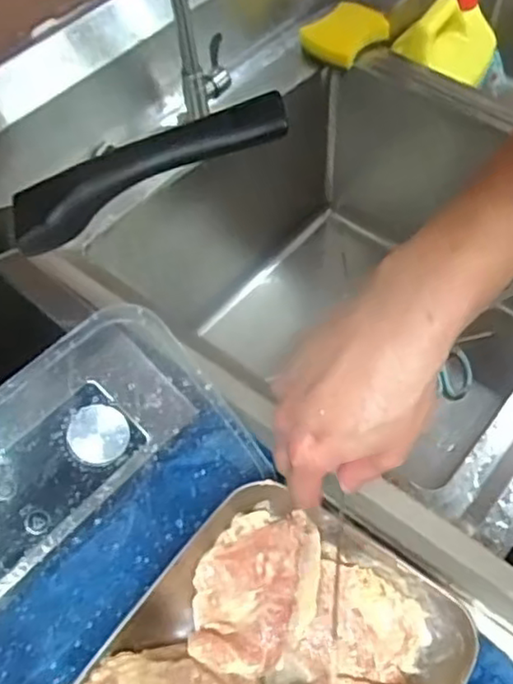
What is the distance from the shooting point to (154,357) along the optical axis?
45.2 centimetres

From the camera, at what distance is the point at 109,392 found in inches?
17.35

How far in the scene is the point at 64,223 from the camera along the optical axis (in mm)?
412

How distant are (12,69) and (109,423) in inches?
16.73

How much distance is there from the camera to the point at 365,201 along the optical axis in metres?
1.05

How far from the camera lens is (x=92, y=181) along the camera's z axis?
1.328 ft

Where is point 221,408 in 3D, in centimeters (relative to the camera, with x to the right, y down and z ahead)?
(-2.4, 4.9, 47.7)

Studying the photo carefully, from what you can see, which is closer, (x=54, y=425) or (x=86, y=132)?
(x=54, y=425)

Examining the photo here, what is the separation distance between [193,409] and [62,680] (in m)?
0.20

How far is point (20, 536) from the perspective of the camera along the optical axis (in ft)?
1.39

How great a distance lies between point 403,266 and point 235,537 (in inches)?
9.54

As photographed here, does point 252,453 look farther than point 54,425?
Yes

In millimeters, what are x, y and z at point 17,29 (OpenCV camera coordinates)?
(-265, -348, 800)

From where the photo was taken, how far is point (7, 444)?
0.42 metres

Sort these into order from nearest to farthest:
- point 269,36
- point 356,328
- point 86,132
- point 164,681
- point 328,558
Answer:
1. point 356,328
2. point 164,681
3. point 328,558
4. point 86,132
5. point 269,36

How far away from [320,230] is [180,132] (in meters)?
0.70

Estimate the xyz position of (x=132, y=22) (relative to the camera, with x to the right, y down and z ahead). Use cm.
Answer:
(-13.0, -34.1, 75.7)

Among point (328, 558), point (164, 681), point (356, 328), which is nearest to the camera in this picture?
point (356, 328)

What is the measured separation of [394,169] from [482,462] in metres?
0.58

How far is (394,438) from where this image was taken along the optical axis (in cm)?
33.1

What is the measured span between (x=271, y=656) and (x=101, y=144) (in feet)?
1.95

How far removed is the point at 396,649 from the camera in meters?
0.42

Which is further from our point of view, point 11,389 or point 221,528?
point 221,528
